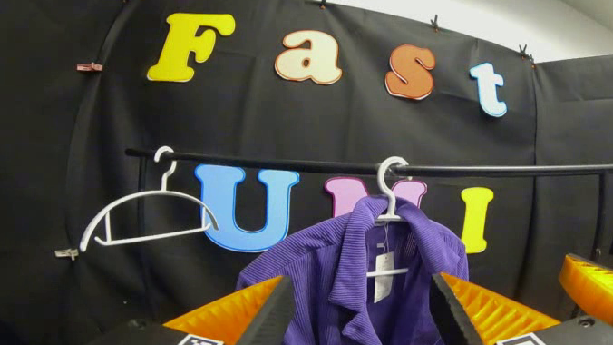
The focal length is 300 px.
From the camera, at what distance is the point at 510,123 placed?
37.58 inches

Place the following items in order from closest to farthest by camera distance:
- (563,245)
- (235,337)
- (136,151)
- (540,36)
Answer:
(235,337)
(136,151)
(563,245)
(540,36)

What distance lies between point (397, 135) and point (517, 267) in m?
0.78

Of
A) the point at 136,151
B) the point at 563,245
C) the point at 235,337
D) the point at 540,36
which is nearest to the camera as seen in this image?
the point at 235,337

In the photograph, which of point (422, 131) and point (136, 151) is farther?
point (422, 131)

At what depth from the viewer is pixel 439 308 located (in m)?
0.12

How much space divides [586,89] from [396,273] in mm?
1126

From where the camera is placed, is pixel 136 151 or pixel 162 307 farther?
pixel 162 307

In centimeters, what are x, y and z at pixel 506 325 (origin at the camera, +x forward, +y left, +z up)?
(7.9, -7.3, -7.3)

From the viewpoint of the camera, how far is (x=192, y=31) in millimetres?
934

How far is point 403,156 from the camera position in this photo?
939 mm

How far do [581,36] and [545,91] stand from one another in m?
1.46

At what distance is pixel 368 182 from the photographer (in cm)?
88.4

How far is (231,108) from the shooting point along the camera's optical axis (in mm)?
914

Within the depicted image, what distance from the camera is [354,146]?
3.076ft

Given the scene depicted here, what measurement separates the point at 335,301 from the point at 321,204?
0.56 meters

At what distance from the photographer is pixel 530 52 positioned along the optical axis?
43.05 inches

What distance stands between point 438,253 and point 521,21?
2.06m

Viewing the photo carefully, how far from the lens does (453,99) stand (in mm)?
970

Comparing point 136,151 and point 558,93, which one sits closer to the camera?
point 136,151

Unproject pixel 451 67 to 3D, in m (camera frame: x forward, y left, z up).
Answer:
(0.993, -0.577, 0.479)

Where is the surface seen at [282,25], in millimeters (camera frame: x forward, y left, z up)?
(977, 116, 625)

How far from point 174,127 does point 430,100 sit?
0.92 m
